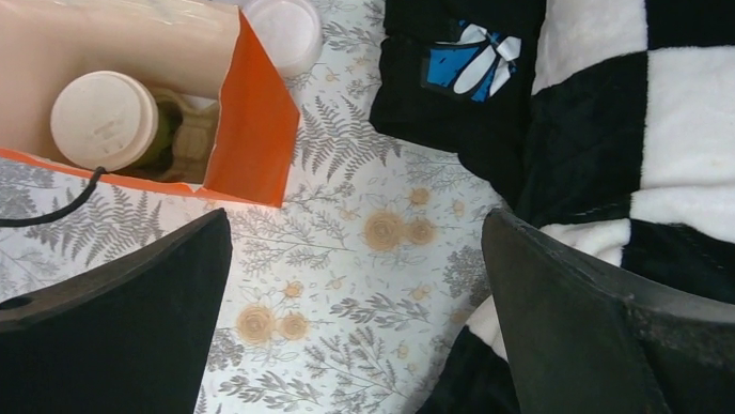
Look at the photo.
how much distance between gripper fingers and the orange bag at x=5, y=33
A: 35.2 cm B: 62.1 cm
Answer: A
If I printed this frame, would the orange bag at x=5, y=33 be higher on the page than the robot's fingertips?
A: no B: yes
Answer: B
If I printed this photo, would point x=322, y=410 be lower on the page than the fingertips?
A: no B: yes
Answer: B
